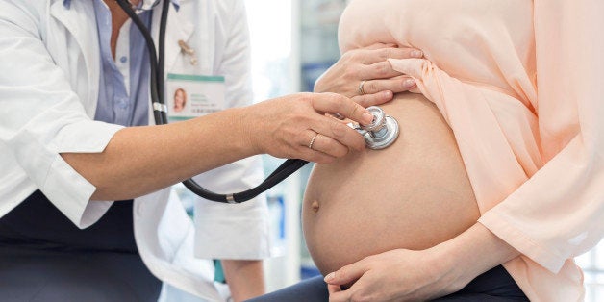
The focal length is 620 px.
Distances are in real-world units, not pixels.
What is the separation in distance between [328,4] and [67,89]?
2.43 meters

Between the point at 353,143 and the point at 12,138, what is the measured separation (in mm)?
645

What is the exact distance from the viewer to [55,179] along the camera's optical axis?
117 centimetres

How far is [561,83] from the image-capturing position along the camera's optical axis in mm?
998

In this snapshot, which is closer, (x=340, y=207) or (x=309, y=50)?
(x=340, y=207)

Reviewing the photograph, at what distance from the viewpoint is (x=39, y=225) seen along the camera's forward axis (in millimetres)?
1387

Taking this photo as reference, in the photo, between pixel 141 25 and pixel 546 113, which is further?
pixel 141 25

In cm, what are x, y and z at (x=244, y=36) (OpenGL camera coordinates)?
(-16, 31, -168)

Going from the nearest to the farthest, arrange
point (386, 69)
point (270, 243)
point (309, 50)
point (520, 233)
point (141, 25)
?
point (520, 233), point (386, 69), point (141, 25), point (270, 243), point (309, 50)

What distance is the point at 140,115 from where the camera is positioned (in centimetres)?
149

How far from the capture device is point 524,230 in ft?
3.05

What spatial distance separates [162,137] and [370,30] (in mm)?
451

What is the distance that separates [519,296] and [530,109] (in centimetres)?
32

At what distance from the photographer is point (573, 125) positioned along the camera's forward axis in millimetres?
978

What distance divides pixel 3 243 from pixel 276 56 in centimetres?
273

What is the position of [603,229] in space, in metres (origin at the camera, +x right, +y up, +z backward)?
(0.46, -0.12, -0.95)

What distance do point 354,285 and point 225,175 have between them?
70 cm

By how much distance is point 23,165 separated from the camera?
119 centimetres

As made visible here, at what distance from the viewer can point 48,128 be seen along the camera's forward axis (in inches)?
45.7

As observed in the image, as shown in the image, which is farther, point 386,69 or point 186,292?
point 186,292

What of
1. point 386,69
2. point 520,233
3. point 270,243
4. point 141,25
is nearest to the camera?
point 520,233

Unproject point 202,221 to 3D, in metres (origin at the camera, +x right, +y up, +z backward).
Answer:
(-0.26, -0.18, -1.61)

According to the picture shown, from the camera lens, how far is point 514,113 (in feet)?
3.39
